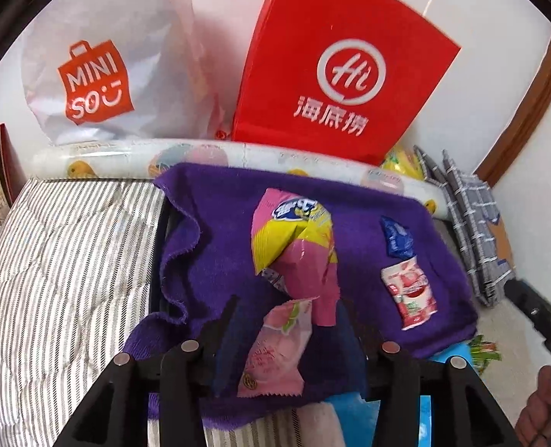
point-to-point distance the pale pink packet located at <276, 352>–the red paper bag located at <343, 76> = 10.9 inches.
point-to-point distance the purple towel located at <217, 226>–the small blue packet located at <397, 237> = 8.3 inches.
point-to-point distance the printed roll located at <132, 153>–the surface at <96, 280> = 5.0 inches.
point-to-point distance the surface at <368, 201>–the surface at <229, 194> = 6.8 inches.
